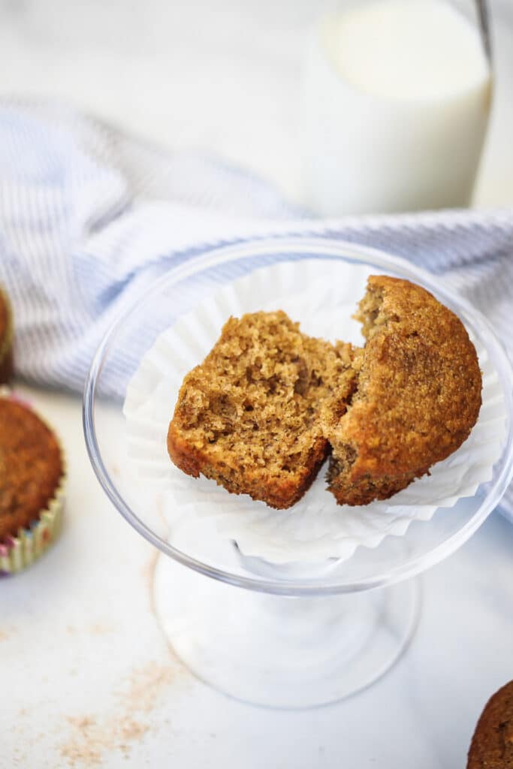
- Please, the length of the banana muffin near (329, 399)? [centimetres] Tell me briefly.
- It measures roughly 9.7 cm.
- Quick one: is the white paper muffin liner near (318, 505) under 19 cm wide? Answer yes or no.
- yes
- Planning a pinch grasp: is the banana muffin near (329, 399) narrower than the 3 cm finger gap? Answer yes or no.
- no
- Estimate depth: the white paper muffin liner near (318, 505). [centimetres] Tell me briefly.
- The white paper muffin liner near (318, 505) sits about 42.4 cm away.
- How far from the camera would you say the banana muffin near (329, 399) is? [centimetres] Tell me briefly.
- 42.0 cm, roughly.
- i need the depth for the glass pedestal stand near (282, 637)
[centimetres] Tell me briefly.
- Estimated at 51.2 cm.
